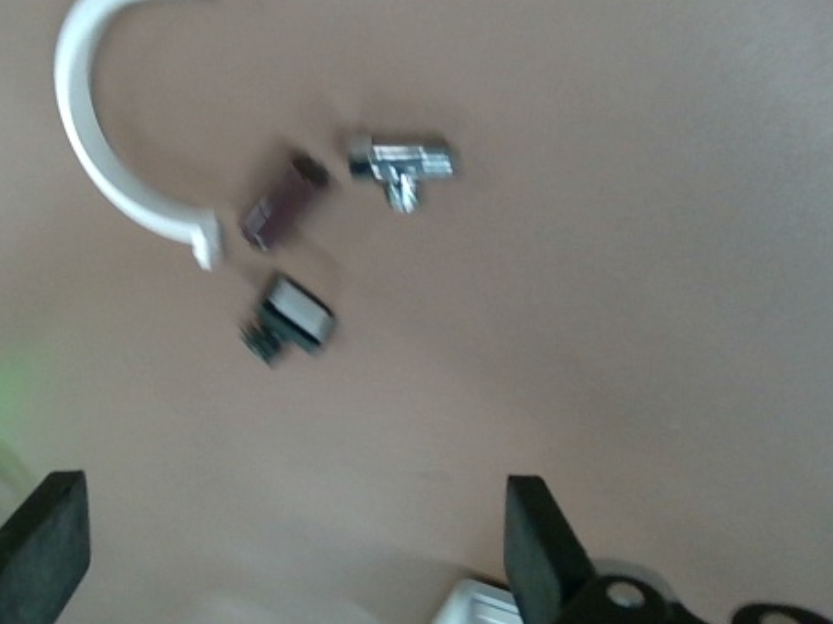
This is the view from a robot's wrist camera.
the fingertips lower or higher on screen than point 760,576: higher
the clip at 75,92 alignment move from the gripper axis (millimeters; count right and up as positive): [-151, 132]
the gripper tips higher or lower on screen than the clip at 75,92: lower
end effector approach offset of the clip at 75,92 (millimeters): 278
